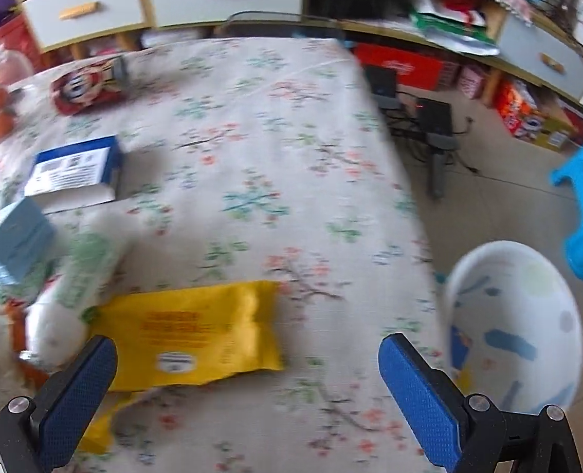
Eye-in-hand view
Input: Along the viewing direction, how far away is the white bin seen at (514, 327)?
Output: 30.2 cm.
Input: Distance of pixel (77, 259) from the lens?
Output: 15.7 cm.
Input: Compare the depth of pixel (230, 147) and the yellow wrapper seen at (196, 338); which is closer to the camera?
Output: The yellow wrapper seen at (196, 338).
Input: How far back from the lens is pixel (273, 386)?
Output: 17.1 cm.
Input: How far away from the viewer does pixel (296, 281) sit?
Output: 20.6 cm.
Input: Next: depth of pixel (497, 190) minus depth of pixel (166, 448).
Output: 55.4 cm.
